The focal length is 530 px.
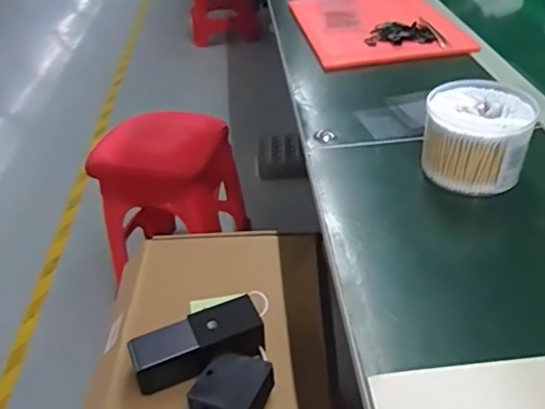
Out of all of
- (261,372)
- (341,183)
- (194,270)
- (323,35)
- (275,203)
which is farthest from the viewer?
(275,203)

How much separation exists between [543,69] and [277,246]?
2.871ft

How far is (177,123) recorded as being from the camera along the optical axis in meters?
1.314

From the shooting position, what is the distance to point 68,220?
69.14 inches

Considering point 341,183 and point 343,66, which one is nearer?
point 341,183

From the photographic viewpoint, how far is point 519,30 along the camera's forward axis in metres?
1.270

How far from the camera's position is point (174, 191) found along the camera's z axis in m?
1.222

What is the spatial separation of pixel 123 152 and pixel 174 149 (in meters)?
0.112

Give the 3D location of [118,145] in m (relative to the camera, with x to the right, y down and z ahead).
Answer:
(-0.354, -0.135, 1.237)

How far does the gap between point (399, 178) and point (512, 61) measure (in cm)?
86.5

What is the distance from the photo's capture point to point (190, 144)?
1.252 m

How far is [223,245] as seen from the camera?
2.632 feet

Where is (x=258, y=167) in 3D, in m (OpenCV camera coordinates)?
(-0.049, -0.133, 1.909)

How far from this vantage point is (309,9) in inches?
40.43

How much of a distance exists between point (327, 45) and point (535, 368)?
2.114ft

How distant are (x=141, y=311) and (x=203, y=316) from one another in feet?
0.437

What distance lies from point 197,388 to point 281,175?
1.326m

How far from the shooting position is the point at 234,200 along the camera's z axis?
4.924 feet

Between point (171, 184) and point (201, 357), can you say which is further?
point (171, 184)

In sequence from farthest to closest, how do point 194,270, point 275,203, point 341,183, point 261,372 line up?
point 275,203 → point 194,270 → point 341,183 → point 261,372

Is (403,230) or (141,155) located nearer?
(403,230)

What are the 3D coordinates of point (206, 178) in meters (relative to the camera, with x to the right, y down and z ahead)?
(-0.151, -0.059, 1.231)

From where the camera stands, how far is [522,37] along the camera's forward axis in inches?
50.10
